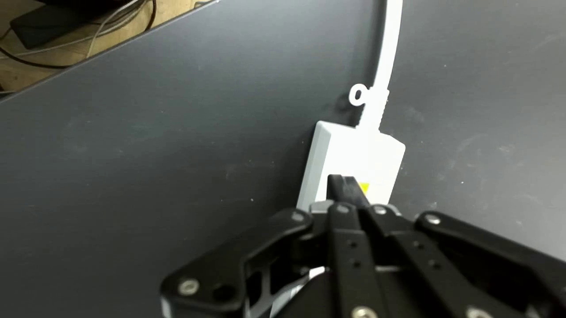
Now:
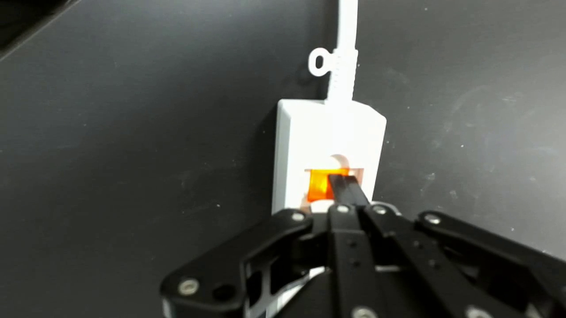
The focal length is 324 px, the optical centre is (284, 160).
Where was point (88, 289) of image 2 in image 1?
[124, 258]
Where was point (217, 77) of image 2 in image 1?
[275, 92]
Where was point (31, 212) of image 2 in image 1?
[99, 178]
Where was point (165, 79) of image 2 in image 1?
[235, 87]
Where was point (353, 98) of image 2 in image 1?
[380, 128]
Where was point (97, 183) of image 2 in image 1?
[159, 163]
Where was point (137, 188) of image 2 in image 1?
[190, 173]
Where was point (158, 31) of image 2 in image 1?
[238, 49]
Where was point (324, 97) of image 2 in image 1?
[356, 124]
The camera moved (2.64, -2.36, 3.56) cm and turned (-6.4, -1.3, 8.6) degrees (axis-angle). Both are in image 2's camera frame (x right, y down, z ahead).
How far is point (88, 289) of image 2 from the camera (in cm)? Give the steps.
Match in image 1: (124, 258)
Lens distortion: small
Without the rotation = (124, 258) rotated by (6.4, 1.3, -8.6) degrees = (151, 240)
Parallax in x = 151 - 88 = 63 px
Pixels from centre = 151 - 284 = -133 px
Depth = (focal length × move right - pixels from centre × move ahead) / parallax = (324 × 2.64 - (-133) × 3.56) / 63 = (855.36 - (-473.48)) / 63 = 1328.84 / 63 = 21.1 cm
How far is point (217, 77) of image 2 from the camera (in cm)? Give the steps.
Match in image 1: (275, 92)
Lens distortion: small
Without the rotation = (275, 92) rotated by (6.4, 1.3, -8.6) degrees = (269, 55)
Parallax in x = 269 - 217 = 52 px
Pixels from centre = 269 - 284 = -15 px
Depth = (focal length × move right - pixels from centre × move ahead) / parallax = (324 × 2.64 - (-15) × 3.56) / 52 = (855.36 - (-53.4)) / 52 = 908.76 / 52 = 17.5 cm
